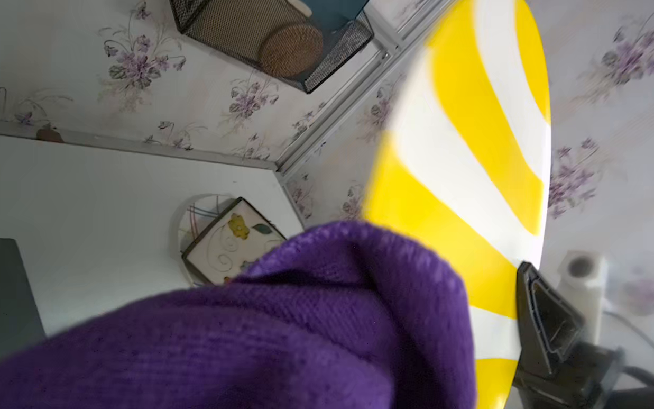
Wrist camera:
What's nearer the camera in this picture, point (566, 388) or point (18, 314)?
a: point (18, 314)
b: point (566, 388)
b
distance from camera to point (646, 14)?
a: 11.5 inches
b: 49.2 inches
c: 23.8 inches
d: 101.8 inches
c
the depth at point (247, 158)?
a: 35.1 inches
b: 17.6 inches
a
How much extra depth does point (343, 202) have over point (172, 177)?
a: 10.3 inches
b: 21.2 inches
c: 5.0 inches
a
